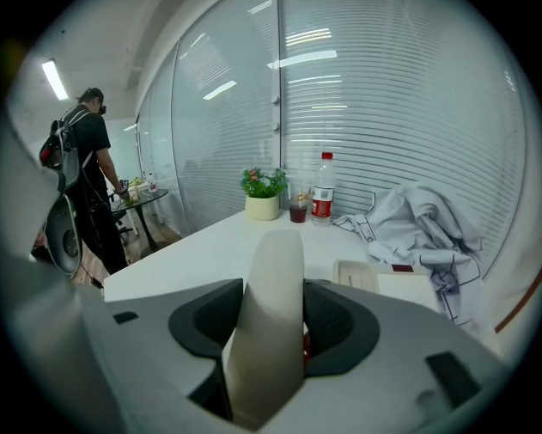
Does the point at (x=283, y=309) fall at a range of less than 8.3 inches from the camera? yes
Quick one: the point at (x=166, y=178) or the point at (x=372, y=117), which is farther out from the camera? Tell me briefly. That's the point at (x=166, y=178).
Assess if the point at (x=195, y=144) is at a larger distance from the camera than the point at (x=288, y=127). yes
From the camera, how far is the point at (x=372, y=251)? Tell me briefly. 9.7 inches.
